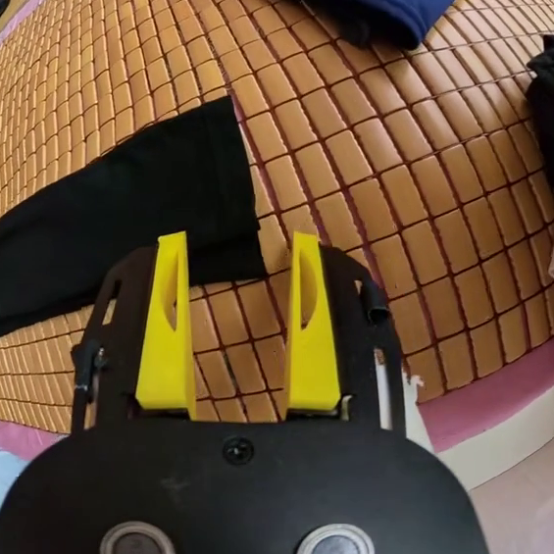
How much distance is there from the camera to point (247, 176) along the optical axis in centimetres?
20.0

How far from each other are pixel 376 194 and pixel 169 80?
0.22m

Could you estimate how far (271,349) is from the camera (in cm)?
20.4

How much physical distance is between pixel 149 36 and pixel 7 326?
43.9 cm

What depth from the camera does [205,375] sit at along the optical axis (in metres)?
0.22

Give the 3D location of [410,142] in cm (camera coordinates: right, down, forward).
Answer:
(10.2, -9.5, 17.6)

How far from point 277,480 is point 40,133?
0.44m

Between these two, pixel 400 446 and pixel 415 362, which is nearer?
pixel 400 446

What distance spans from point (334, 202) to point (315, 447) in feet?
0.55

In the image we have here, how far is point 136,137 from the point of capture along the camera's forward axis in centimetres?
21.5

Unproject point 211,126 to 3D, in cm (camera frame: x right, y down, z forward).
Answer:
(-5.3, -12.4, 20.2)

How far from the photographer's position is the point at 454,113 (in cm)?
16.7

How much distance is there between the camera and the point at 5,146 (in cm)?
27.5

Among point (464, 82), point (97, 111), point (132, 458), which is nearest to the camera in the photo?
point (132, 458)

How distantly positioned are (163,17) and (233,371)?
1.260 feet

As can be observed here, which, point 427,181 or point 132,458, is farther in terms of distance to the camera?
point 427,181

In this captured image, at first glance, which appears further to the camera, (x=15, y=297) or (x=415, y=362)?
(x=15, y=297)

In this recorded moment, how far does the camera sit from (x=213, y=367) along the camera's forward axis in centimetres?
21.4

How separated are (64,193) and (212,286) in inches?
8.05

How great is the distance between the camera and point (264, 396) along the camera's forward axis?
0.21 m

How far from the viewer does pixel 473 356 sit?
176 mm

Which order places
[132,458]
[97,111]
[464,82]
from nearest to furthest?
[132,458] < [464,82] < [97,111]

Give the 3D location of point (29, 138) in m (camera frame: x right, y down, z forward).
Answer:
(-0.350, -0.186, 0.255)
